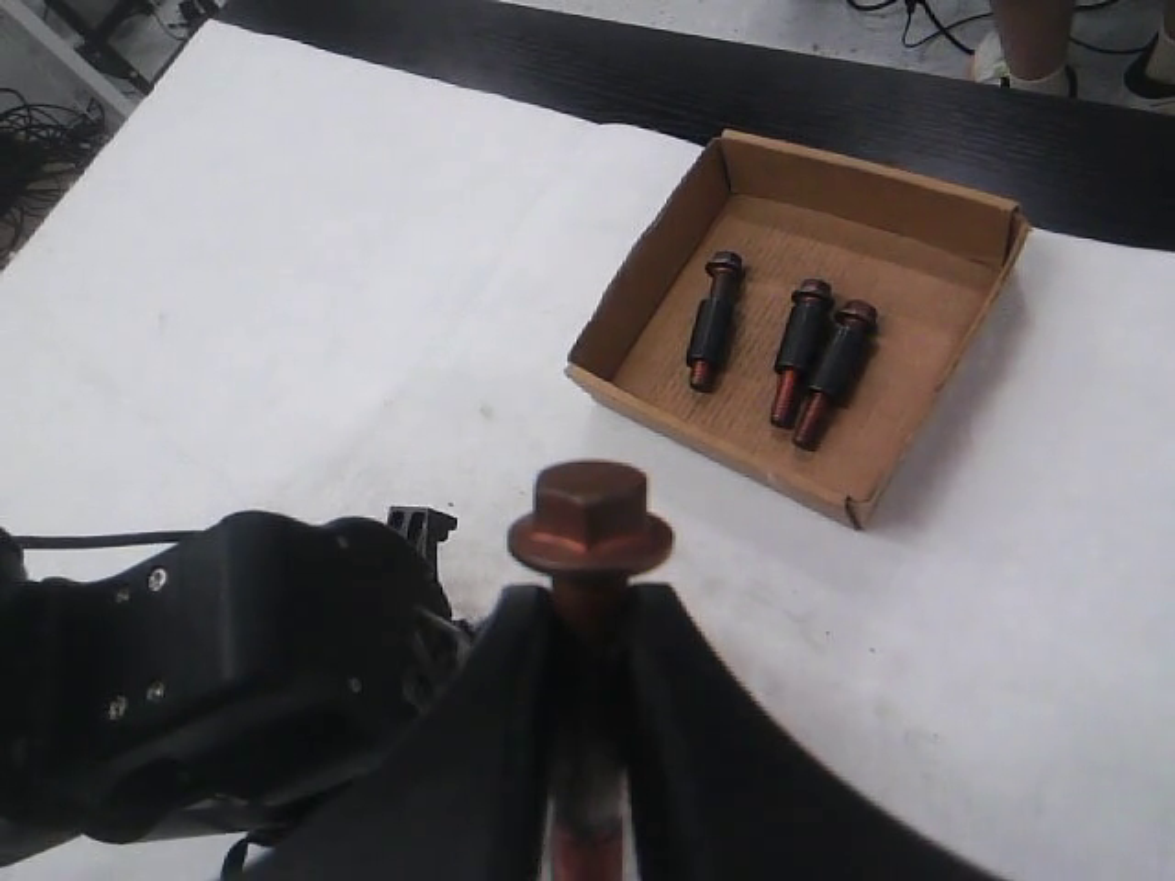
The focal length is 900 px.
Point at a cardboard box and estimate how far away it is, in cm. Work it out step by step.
Position in the image: (893, 377)
Opposite edges: (708, 456), (874, 166)
Size in pixels = √((874 − 708)² + (456 − 166)²) = 334 px
Actual size ≈ 15.7 cm
Distance from the camera = focal length × actual size / size in pixels = 900 × 15.7 / 334 = 42.3 cm
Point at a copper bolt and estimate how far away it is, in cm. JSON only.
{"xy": [588, 525], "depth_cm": 10.3}
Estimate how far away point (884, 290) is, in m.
0.434
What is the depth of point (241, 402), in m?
0.557
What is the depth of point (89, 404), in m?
0.607
